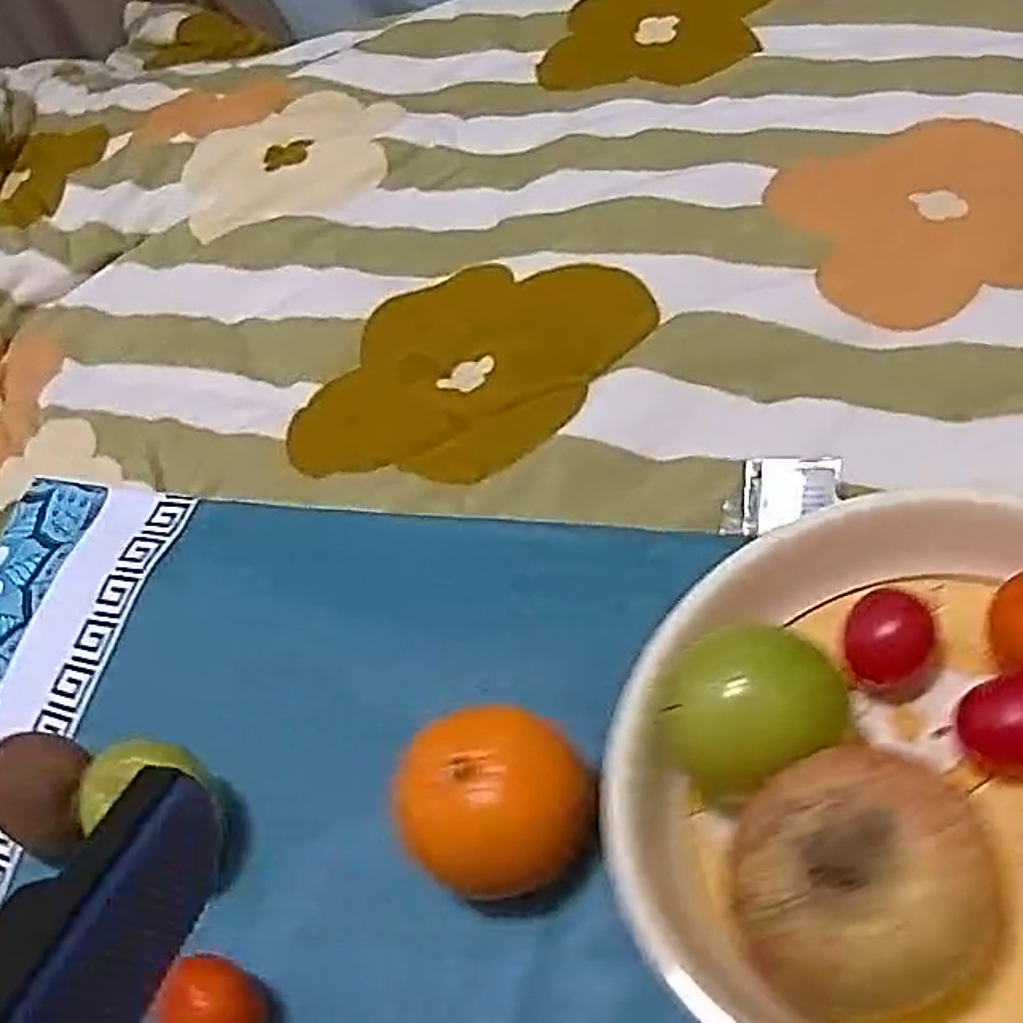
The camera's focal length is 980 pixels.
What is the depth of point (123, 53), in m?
1.461
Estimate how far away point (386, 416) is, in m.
0.735
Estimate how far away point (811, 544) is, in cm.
32.2
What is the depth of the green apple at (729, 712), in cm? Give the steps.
Actual size ≈ 5.2 cm
Edges: (668, 748), (828, 655)
Size in pixels = √((828 − 668)² + (748 − 655)²) = 185 px
Depth = focal length × actual size / size in pixels = 980 × 5.2 / 185 = 27.5 cm
